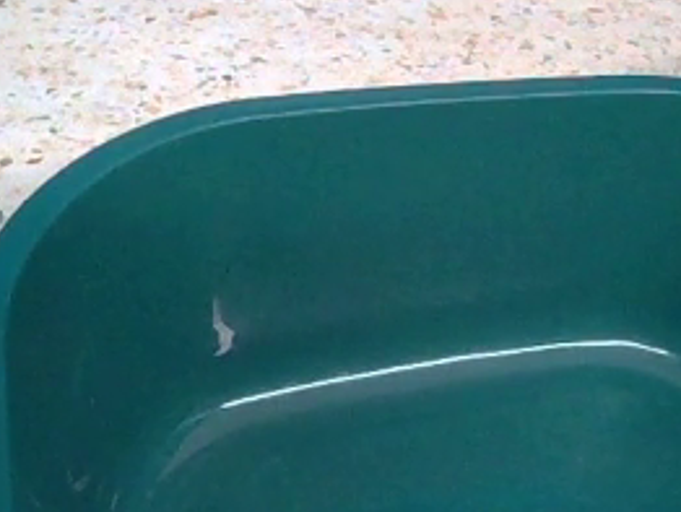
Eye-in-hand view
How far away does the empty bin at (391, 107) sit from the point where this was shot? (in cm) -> Roughly 17 centimeters
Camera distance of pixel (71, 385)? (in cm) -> Roughly 15 centimeters
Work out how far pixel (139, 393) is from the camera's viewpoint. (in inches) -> Roughly 7 inches
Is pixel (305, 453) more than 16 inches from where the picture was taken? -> No
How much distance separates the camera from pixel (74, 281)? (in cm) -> Roughly 15 centimeters
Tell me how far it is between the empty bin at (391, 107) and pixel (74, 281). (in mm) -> Roughly 60 millimeters
